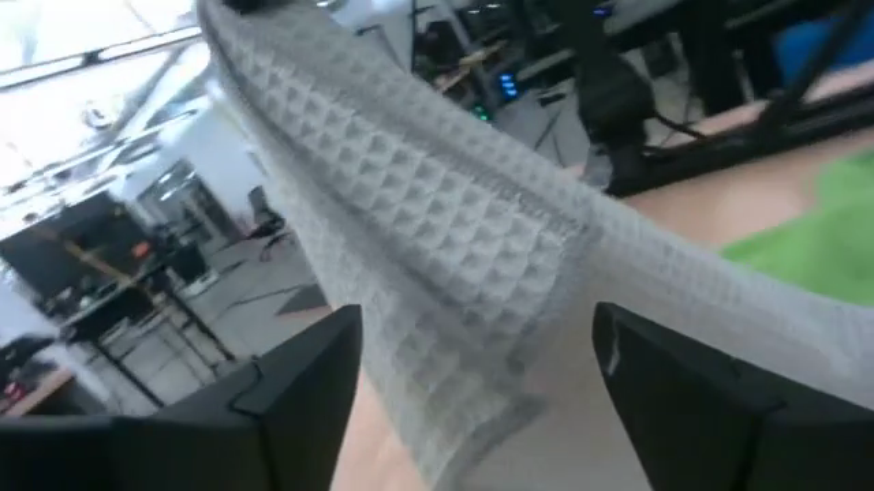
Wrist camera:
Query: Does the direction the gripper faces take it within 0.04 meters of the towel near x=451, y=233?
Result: Yep.
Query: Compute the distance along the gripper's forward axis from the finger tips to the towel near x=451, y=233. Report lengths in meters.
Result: The gripper's remaining advance to be level with the towel near x=451, y=233 is 0.020 meters.
